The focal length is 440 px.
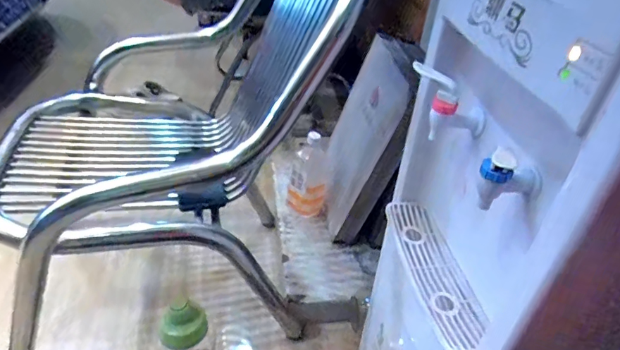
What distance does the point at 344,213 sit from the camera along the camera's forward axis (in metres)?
1.060

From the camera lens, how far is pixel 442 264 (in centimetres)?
53.1

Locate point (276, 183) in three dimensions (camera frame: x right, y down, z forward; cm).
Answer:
(-9.6, 2.5, 127.4)

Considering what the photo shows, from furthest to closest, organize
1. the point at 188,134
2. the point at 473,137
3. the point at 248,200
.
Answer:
the point at 248,200, the point at 188,134, the point at 473,137

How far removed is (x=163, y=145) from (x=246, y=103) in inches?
11.02

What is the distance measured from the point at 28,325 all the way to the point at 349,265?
64.7cm

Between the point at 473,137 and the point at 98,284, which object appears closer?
the point at 473,137

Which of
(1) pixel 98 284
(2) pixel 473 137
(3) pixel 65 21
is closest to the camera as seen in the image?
(2) pixel 473 137

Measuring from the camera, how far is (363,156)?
987 millimetres

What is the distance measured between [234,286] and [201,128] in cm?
40.8

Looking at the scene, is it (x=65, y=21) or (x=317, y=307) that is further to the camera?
(x=65, y=21)

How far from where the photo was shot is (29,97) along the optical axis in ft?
5.682

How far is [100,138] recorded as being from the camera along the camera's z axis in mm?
874

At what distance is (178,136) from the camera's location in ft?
2.968

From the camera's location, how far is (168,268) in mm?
1108

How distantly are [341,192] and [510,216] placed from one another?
63.3cm

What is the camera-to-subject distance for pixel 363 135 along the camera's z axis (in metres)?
1.058

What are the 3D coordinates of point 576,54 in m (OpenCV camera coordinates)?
(0.171, -0.077, 0.285)

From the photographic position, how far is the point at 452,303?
1.613 feet

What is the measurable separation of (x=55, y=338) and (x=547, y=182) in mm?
981

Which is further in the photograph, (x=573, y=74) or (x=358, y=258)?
(x=358, y=258)

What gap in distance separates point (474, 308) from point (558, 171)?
0.204 metres

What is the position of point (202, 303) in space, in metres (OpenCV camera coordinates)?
(-0.256, 0.305, 1.056)
